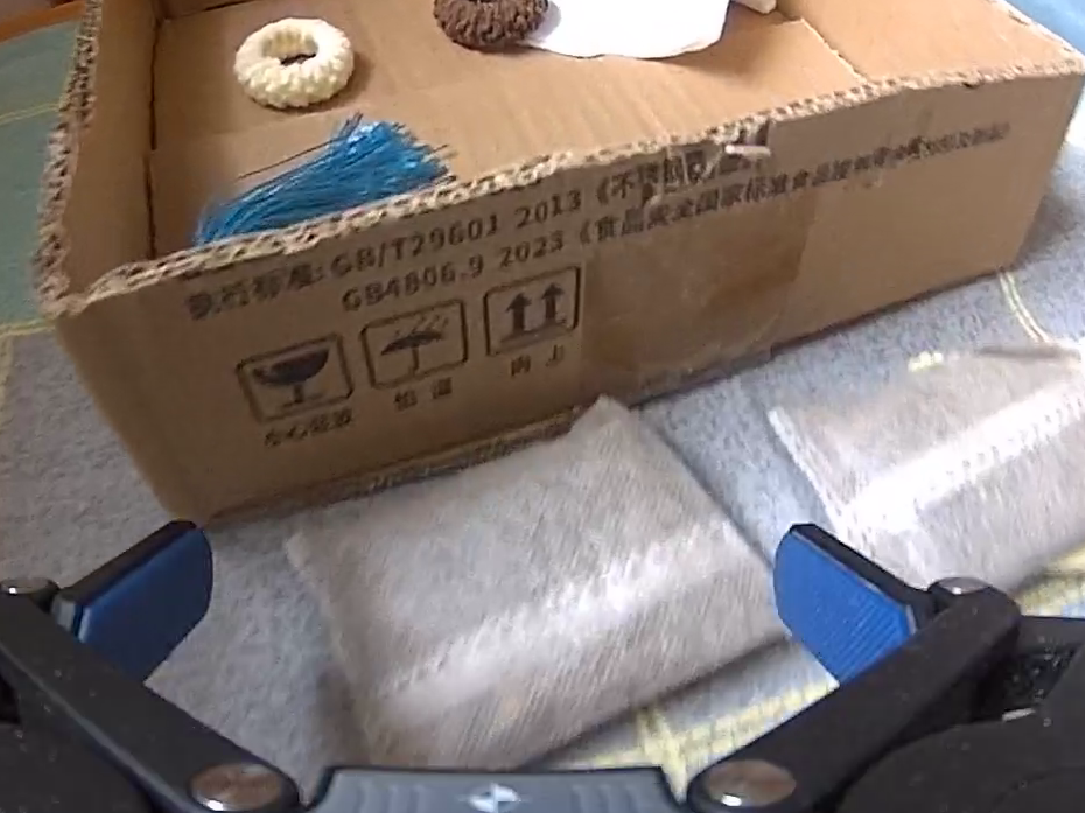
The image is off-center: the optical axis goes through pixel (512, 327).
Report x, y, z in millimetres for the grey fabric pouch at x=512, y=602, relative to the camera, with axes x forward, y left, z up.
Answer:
165, -3, -54
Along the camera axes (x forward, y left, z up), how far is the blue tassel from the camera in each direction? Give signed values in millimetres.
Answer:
251, 37, 48
